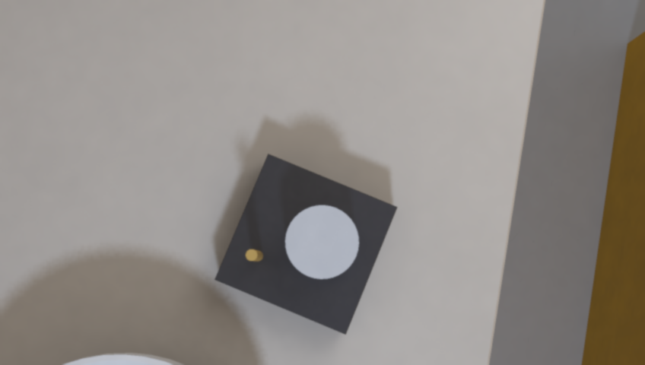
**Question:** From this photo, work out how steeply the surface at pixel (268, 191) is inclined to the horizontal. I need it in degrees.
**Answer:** 0 degrees.

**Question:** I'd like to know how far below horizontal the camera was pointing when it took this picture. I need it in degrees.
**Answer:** 84 degrees.

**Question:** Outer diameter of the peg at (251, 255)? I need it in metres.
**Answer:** 0.008 metres.

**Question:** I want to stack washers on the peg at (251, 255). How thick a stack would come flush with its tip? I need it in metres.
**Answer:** 0.058 metres.

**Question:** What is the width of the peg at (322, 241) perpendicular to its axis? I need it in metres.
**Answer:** 0.053 metres.

